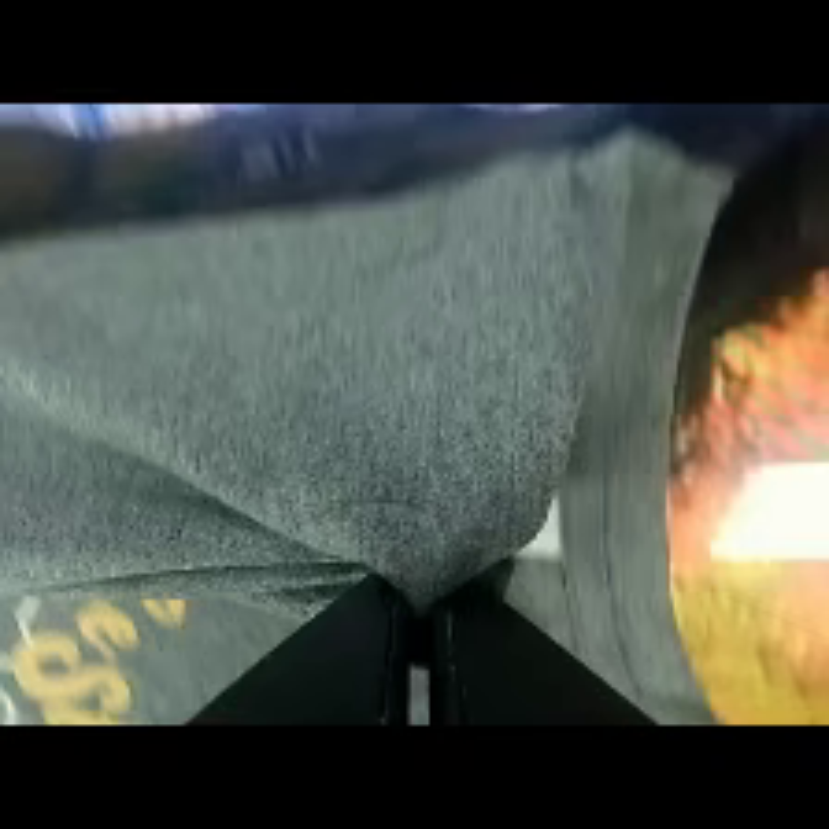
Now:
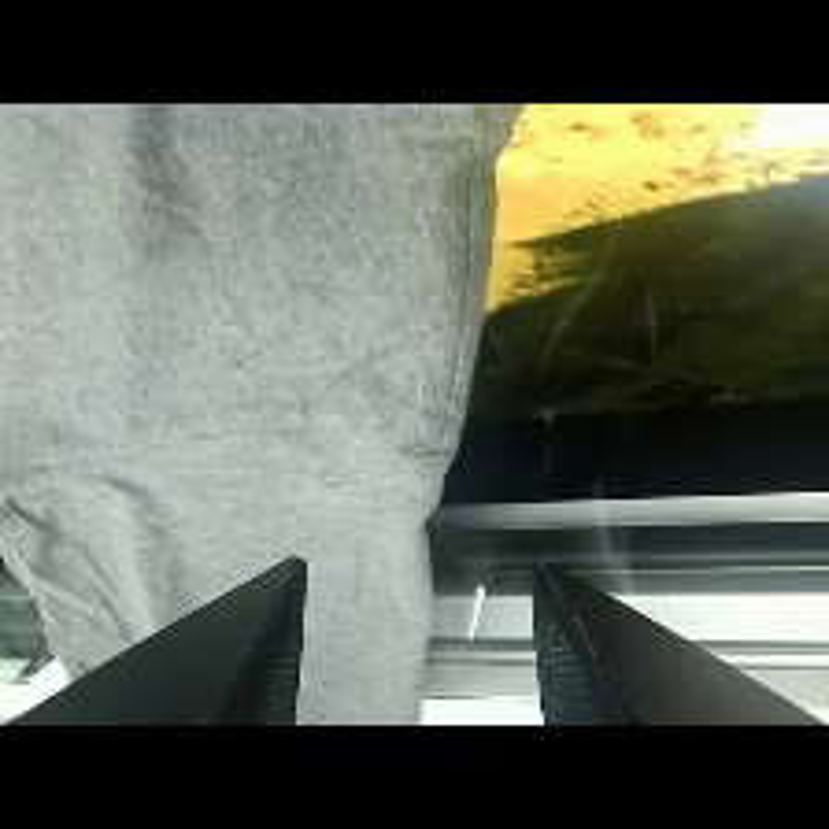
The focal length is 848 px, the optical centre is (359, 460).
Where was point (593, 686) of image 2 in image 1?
on the gripper
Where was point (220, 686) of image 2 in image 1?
on the gripper
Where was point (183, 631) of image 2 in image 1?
on the gripper
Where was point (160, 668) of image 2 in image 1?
on the gripper
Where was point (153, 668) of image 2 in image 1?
on the gripper
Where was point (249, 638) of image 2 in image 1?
on the gripper
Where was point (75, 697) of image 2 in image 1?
on the gripper
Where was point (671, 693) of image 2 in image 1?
on the gripper
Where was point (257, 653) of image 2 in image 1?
on the gripper
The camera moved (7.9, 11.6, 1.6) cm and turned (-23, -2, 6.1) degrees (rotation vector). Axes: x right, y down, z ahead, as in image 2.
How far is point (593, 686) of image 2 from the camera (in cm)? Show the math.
Match in image 1: it moves with the camera, so can't triangulate
Depth by eye ≈ 13.4 cm
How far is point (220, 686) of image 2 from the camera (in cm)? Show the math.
Match in image 1: it moves with the camera, so can't triangulate
Depth by eye ≈ 11.6 cm
